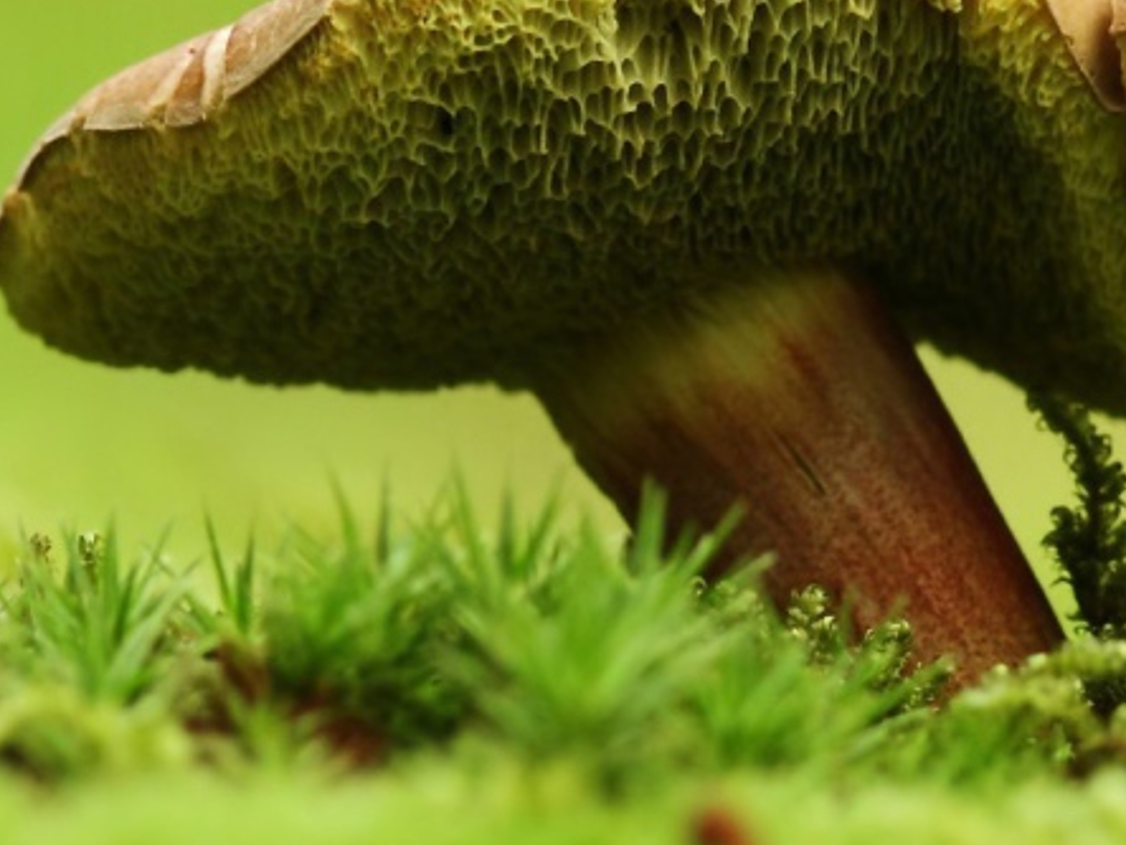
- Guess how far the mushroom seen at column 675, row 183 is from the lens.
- 18.4 cm
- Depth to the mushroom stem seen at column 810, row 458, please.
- 19.6 cm
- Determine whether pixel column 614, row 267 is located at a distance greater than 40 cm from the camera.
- Nope
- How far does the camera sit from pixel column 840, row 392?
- 19.7 cm
